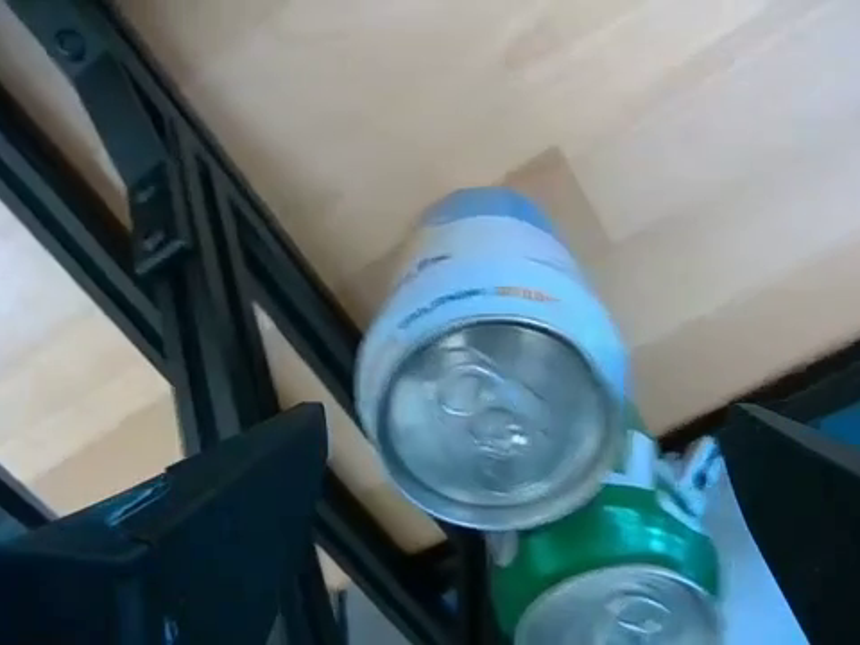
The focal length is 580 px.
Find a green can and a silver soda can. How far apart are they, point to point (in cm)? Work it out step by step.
Green can: pixel (604, 576), depth ≈ 14.8 cm
Silver soda can: pixel (493, 384), depth ≈ 13.2 cm
Difference across the image ≈ 5.9 cm
Depth difference = 14.8 − 13.2 = 1.6 cm
Distance = √(difference across the image² + depth difference²) = √(5.9² + 1.6²) = 6.1 cm
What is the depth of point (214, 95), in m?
0.222
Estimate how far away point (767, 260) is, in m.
0.238
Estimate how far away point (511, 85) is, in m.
0.215
